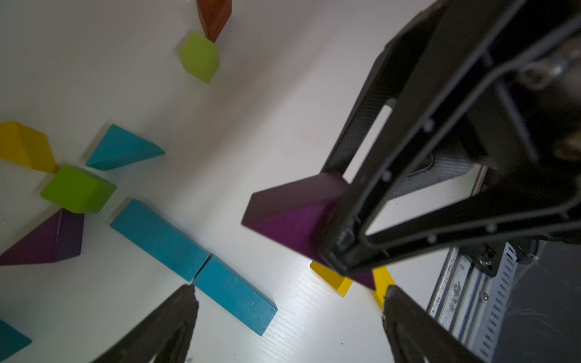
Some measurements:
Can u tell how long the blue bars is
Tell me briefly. The estimated length of the blue bars is 9.0 centimetres.
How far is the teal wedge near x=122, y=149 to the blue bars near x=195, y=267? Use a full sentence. The real-world distance between the teal wedge near x=122, y=149 and the blue bars is approximately 12.5 centimetres.
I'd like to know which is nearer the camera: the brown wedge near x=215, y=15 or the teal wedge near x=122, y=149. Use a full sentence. Of the brown wedge near x=215, y=15 and the teal wedge near x=122, y=149, the shallower in depth is the teal wedge.
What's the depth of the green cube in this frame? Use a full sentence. Seen from the camera, the green cube lies at a depth of 21.6 centimetres.
